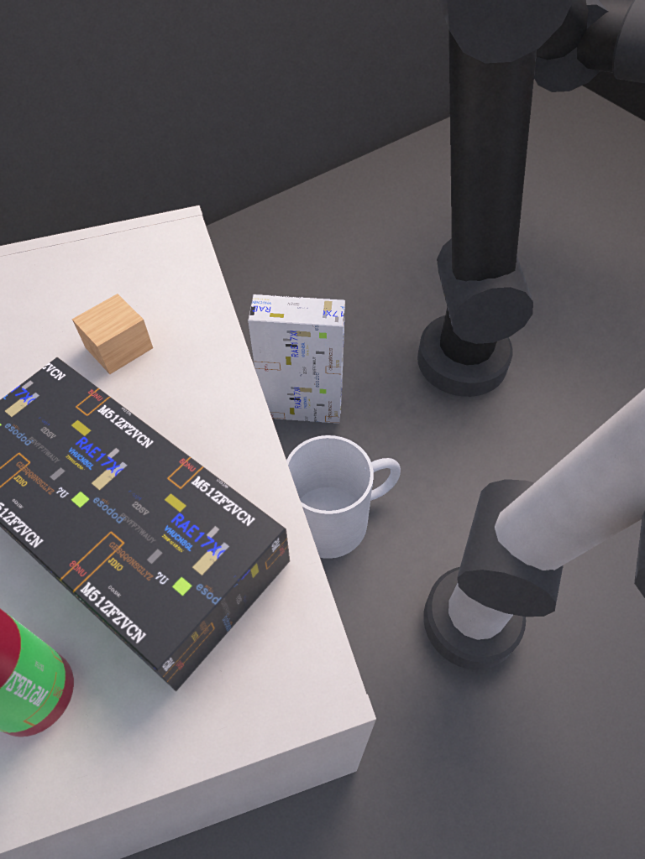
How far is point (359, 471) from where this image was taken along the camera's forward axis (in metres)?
0.649

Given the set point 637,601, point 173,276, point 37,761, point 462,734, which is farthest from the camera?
point 637,601

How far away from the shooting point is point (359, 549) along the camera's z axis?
26.51 inches

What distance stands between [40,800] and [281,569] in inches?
6.71

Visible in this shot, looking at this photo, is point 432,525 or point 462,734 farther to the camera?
point 432,525

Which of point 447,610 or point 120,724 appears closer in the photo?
point 120,724

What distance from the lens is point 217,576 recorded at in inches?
13.54

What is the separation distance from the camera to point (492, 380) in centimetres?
76.1

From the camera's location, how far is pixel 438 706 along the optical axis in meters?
0.589

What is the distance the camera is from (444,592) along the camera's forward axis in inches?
24.10

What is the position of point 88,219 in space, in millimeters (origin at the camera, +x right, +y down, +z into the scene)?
(-309, -278, 856)

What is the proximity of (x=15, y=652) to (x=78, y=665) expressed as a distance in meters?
0.082

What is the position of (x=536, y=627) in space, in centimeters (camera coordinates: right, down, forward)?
(20.7, 19.3, 62.8)

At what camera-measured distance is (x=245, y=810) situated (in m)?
0.533

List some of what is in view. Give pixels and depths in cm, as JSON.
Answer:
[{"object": "mug", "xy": [337, 486], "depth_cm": 70.6}, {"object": "block", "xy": [113, 333], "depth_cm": 46.2}]

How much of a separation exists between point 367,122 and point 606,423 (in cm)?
84.6

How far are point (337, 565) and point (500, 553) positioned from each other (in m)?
0.249

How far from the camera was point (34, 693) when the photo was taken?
0.316 meters
